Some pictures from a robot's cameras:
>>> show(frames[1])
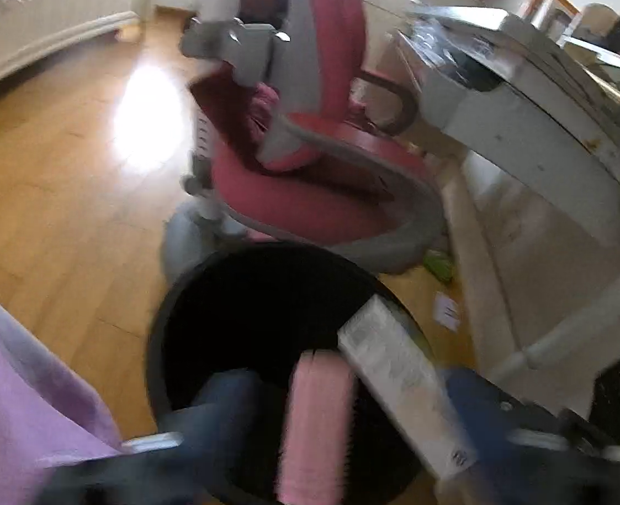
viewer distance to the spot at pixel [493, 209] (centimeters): 106.2
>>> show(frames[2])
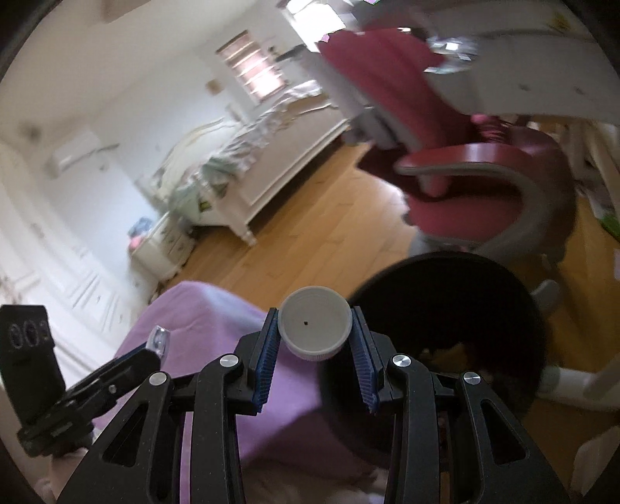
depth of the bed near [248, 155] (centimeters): 161.9
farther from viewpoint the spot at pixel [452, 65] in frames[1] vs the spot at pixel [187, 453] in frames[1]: spot at pixel [452, 65] in frames[1]
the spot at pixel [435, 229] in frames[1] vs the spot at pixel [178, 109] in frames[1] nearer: spot at pixel [435, 229] in frames[1]
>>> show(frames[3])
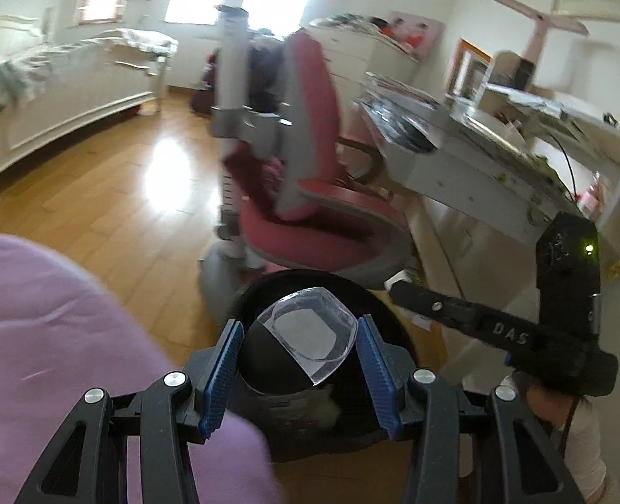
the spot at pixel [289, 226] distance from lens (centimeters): 59.3
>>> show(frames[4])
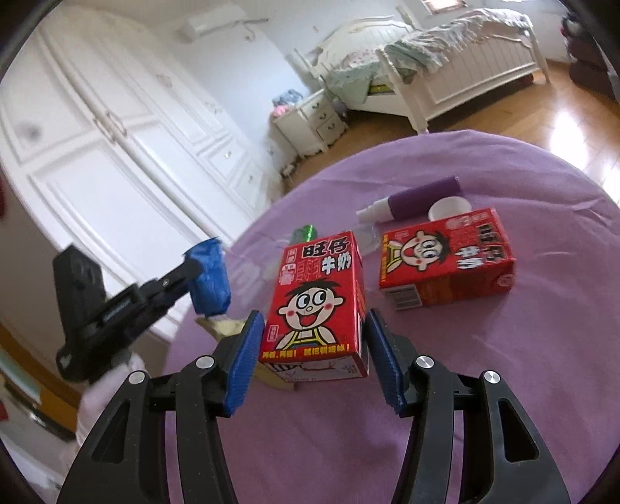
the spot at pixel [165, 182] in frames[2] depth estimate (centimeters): 296.5
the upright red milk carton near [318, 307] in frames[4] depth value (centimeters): 10.9
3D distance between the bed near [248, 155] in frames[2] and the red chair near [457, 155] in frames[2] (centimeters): 165.1
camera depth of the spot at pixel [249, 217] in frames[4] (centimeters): 117.4
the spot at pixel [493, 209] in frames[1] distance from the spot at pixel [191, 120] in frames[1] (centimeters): 127.5
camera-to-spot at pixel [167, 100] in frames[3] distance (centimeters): 248.0
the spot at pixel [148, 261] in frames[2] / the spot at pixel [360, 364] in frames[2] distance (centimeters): 309.3
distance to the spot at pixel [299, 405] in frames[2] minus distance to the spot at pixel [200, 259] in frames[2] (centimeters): -209.7
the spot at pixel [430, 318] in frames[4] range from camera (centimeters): 14.5
